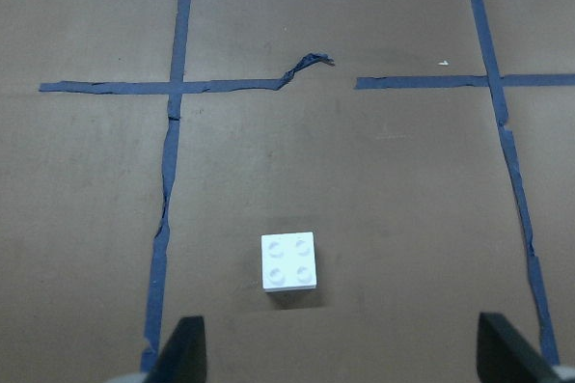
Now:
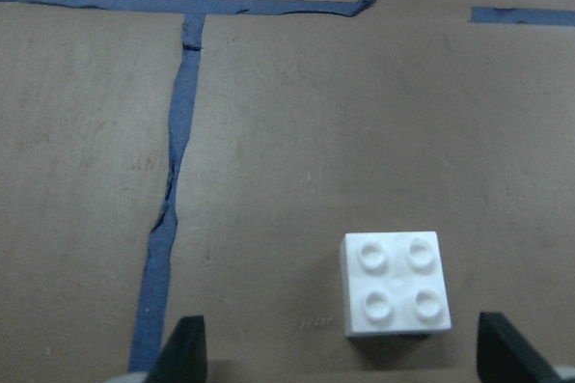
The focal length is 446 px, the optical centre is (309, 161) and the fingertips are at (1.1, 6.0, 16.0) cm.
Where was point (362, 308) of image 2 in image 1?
[268, 276]
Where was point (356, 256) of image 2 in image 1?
[266, 248]
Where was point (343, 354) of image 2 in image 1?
[264, 301]
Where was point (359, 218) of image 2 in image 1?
[276, 224]
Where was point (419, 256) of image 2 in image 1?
[301, 246]
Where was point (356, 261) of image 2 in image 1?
[266, 251]
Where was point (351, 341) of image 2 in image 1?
[268, 294]
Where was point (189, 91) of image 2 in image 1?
[173, 148]
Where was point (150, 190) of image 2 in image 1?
[152, 212]
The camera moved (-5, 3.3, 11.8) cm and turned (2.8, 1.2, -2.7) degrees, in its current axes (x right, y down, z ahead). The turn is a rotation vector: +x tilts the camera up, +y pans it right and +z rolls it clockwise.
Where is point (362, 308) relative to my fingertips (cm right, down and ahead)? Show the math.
Same point in image 1: (268, 276)
Lens distortion: small
Without the rotation = (268, 276) rotated by (-2.8, -1.2, 2.7) degrees = (252, 298)
Disparity in x = 252 - 362 = -110 px
Pixels from centre = 252 - 309 = -57 px
Depth = (focal length * move right - pixels from centre * move ahead) / disparity = (446 * (-5) - (-57) * 11.8) / (-110) = (-2230 - (-672.6)) / (-110) = -1557.4 / (-110) = 14.2 cm
Right of the camera = (x - centre x) * depth / focal length = (362 - 309) * 14.2 / 446 = 1.7 cm
Down from the camera = (y - centre y) * depth / focal length = (308 - 161) * 14.2 / 446 = 4.7 cm
From the fingertips = (right, down, depth) - fingertips = (1.7, 4.7, 14.2) - (1.1, 6.0, 16.0) = (0.6, -1.3, -1.8) cm
Is that point where the fingertips would close? maybe
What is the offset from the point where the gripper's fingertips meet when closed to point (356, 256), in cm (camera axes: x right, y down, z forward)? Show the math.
Same point in image 1: (266, 248)
Lens distortion: small
Without the rotation = (266, 248) rotated by (-2.8, -1.2, 2.7) degrees = (251, 269)
Disparity in x = 251 - 356 = -105 px
Pixels from centre = 251 - 309 = -58 px
Depth = (focal length * move right - pixels from centre * move ahead) / disparity = (446 * (-5) - (-58) * 11.8) / (-105) = (-2230 - (-684.4)) / (-105) = -1545.6 / (-105) = 14.7 cm
Right of the camera = (x - centre x) * depth / focal length = (356 - 309) * 14.7 / 446 = 1.5 cm
Down from the camera = (y - centre y) * depth / focal length = (256 - 161) * 14.7 / 446 = 3.1 cm
From the fingertips = (right, down, depth) - fingertips = (1.5, 3.1, 14.7) - (1.1, 6.0, 16.0) = (0.4, -2.9, -1.3) cm
Is that point where the fingertips would close? no
